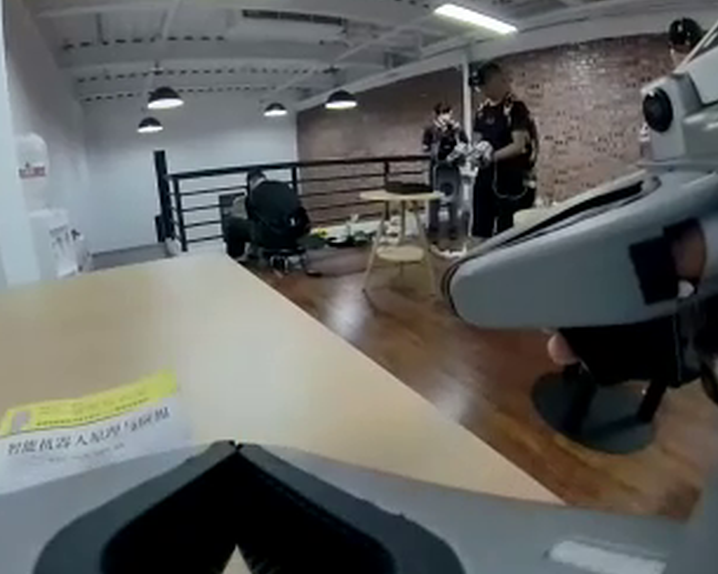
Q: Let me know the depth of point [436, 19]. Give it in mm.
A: That's 4238 mm.
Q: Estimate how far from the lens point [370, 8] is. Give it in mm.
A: 3741 mm, roughly.
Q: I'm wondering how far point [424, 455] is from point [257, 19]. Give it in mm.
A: About 4628 mm.
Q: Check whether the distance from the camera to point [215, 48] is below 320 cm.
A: No
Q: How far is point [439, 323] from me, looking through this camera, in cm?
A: 231.2 cm.
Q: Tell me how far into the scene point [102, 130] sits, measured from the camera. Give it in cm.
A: Maybe 424.2 cm.
